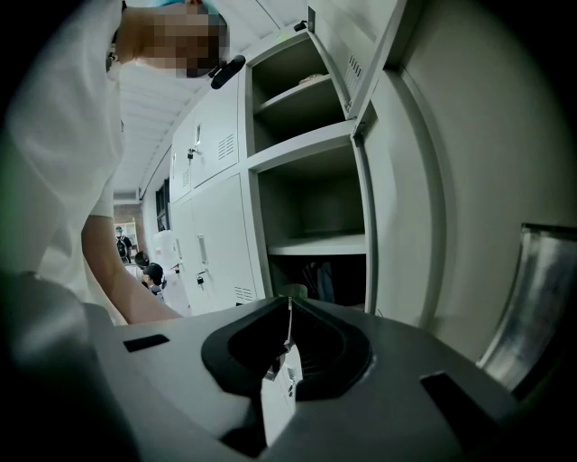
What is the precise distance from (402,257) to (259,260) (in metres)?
0.288

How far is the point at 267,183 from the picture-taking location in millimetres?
394

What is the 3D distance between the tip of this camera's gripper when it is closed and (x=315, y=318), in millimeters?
40

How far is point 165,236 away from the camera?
1281mm

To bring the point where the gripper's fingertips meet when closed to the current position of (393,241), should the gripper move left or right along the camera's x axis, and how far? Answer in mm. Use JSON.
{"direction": "right", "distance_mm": 140}

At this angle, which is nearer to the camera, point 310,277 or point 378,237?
point 378,237

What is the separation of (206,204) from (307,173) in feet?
1.207

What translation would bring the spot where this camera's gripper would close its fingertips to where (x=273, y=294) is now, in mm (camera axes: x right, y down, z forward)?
(-37, 123, 253)

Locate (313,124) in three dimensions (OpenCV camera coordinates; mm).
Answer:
(90, -400, 433)

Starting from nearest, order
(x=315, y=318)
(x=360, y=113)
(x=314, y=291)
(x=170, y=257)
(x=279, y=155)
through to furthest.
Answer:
(x=315, y=318) → (x=360, y=113) → (x=279, y=155) → (x=314, y=291) → (x=170, y=257)

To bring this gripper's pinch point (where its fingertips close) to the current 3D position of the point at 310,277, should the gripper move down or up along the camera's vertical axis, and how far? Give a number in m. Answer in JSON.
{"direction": "down", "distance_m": 0.062}

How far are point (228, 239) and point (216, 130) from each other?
0.364 metres

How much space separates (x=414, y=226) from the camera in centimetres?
9.7

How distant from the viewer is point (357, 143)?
7.68 inches

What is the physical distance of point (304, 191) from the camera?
0.657 meters

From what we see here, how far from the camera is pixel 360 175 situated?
0.678ft

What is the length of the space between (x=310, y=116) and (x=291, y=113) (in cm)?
7.0

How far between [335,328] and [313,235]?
18.54 inches

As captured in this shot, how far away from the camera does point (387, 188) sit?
5.93 inches

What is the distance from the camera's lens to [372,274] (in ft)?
0.702

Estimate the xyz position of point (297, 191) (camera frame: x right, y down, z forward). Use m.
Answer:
(0.036, -0.183, 0.612)

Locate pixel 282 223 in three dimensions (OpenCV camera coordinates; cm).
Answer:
(-2.3, -2.8, 46.0)

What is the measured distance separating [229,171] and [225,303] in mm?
429

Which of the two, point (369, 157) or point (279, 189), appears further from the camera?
point (279, 189)

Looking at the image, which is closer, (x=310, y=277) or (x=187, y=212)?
(x=310, y=277)

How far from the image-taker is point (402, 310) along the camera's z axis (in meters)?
0.114

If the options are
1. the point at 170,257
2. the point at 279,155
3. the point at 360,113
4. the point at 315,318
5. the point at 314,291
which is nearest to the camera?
the point at 315,318
